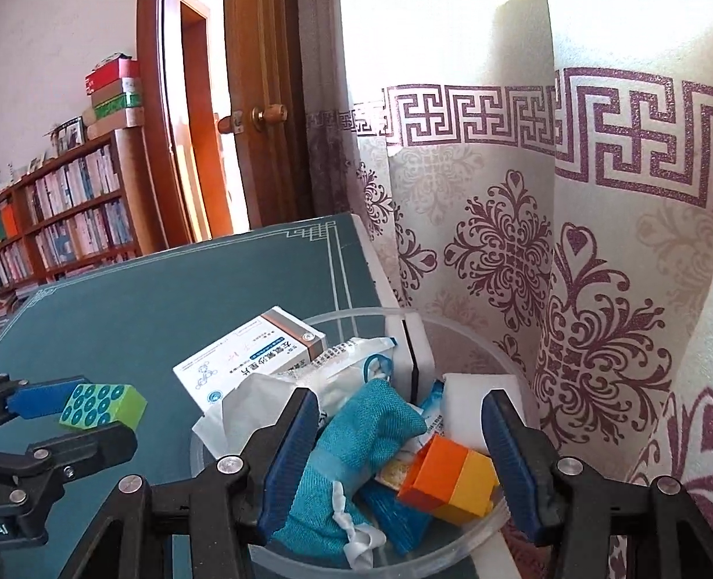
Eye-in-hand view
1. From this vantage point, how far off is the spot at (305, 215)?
1.185 m.
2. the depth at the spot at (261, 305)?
0.413 m.
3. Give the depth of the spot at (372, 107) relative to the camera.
0.431 m.
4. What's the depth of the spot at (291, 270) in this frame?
0.483 m.
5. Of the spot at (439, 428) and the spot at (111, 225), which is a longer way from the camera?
The spot at (111, 225).
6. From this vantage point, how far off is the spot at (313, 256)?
0.511 m.
